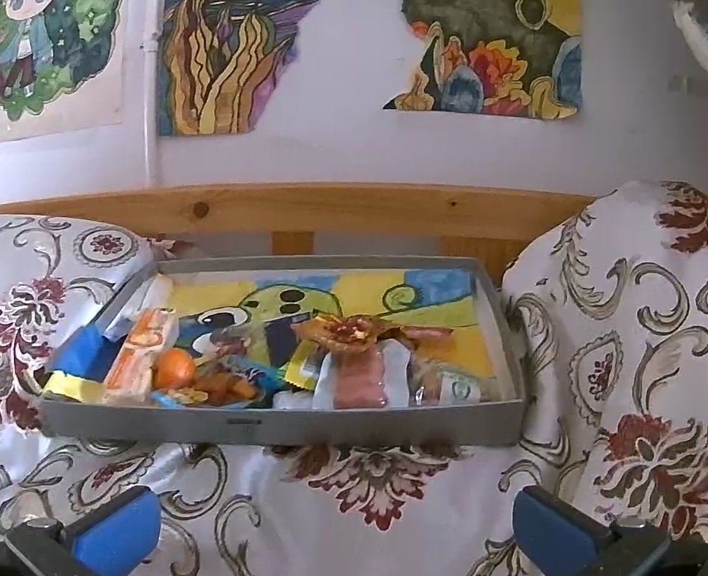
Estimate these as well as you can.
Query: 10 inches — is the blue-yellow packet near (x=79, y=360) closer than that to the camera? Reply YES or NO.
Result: NO
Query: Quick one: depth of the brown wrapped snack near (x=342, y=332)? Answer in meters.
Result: 0.410 meters
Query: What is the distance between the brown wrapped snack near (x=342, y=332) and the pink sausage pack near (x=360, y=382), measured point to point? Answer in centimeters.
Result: 5.5 centimeters
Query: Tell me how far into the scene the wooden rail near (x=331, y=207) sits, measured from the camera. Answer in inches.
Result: 23.8 inches
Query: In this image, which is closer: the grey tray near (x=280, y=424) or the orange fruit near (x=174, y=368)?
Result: the grey tray
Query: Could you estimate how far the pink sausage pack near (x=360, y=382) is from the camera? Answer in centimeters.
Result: 36.5 centimeters
